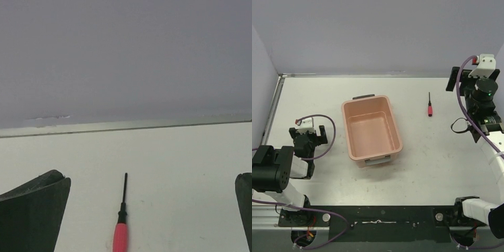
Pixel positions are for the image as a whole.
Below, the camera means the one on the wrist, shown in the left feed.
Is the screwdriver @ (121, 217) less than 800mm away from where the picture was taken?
Yes.
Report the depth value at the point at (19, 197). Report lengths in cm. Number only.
10.4
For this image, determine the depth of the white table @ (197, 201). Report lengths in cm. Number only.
51.0
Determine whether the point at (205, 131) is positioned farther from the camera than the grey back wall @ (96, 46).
Yes.
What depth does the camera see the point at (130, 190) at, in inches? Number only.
21.1
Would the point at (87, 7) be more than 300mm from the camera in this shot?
Yes.
